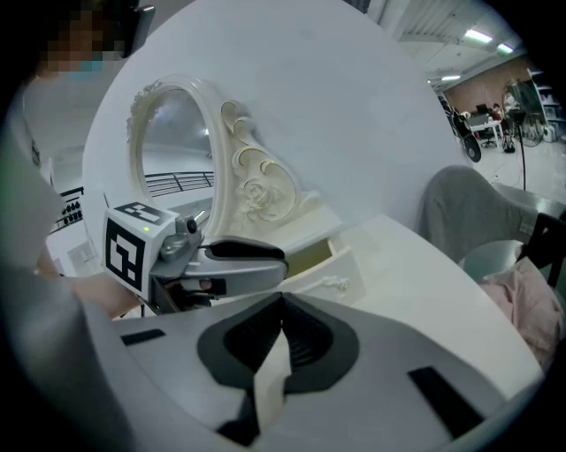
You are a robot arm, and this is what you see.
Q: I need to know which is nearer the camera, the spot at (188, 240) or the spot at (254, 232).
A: the spot at (188, 240)
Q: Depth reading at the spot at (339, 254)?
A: approx. 0.128 m
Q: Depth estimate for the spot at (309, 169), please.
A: approx. 0.295 m
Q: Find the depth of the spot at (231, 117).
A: approx. 0.244 m
